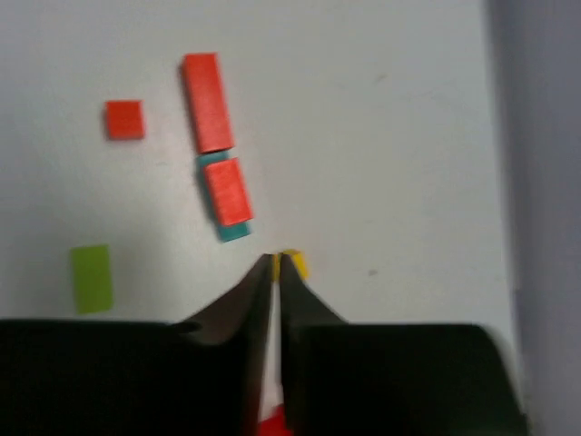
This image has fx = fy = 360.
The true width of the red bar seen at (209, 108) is 28 millimetres.
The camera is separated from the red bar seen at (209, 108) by 280 millimetres.
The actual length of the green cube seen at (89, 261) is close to 51 millimetres.
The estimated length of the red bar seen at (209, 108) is 76 millimetres.
